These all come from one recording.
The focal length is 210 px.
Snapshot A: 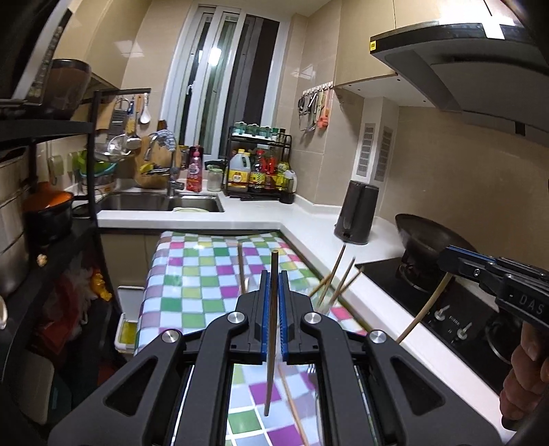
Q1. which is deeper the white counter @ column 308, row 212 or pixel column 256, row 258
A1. the white counter @ column 308, row 212

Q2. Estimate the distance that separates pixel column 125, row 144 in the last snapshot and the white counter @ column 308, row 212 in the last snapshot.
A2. about 1.170m

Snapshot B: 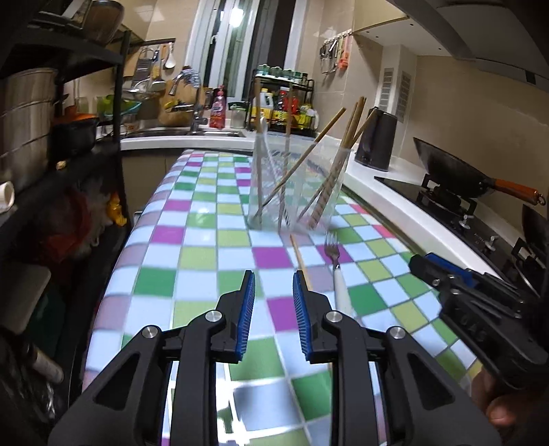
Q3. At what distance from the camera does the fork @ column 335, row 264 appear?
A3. about 0.294m

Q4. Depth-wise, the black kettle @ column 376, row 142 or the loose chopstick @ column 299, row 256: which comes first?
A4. the loose chopstick

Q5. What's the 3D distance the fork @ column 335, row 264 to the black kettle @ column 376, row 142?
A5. about 0.635m

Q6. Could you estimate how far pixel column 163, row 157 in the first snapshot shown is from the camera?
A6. about 0.985m

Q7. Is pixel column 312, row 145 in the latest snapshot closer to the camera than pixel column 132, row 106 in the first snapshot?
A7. yes

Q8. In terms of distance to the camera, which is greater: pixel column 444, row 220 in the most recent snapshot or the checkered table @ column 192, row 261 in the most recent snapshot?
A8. pixel column 444, row 220 in the most recent snapshot

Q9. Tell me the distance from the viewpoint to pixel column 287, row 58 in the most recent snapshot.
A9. about 1.172m

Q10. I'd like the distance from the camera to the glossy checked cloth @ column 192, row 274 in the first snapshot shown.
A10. about 0.544m

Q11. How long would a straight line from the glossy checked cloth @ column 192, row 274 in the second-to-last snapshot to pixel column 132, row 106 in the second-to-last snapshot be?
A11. about 1.147m

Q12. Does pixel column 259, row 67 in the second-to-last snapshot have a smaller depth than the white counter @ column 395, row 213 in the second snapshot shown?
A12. no

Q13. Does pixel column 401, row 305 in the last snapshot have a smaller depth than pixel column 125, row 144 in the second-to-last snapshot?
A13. yes

